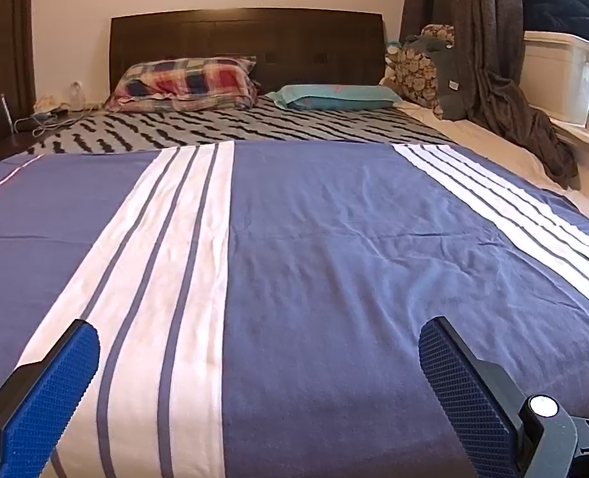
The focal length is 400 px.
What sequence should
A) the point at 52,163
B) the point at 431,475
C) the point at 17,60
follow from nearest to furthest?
1. the point at 431,475
2. the point at 52,163
3. the point at 17,60

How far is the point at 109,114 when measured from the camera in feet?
5.04

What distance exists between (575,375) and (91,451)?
0.46 meters

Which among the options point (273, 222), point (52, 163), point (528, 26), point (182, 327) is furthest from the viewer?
point (528, 26)

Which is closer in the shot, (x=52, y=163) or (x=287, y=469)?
(x=287, y=469)

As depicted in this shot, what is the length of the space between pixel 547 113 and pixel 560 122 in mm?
109

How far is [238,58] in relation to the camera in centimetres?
177.7

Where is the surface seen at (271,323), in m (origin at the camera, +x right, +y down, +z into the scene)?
(-0.021, 0.081, 0.378)

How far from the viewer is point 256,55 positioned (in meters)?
1.88

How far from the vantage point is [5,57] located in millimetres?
1560

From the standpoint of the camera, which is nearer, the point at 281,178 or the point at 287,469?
the point at 287,469

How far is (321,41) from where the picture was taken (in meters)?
1.90

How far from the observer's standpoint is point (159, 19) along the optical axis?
5.785 ft

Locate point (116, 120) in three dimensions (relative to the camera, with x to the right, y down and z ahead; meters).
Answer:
(-0.719, -0.480, 1.452)

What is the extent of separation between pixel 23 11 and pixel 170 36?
37.63 inches

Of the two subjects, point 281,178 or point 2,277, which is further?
point 281,178

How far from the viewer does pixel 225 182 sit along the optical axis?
29.93 inches

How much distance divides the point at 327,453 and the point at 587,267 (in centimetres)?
47.8

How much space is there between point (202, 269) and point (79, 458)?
0.875 ft

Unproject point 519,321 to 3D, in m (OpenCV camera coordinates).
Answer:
(0.248, 0.093, 0.381)

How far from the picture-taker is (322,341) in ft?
1.17

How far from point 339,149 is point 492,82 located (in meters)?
0.83

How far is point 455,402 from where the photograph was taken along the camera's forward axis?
89 millimetres
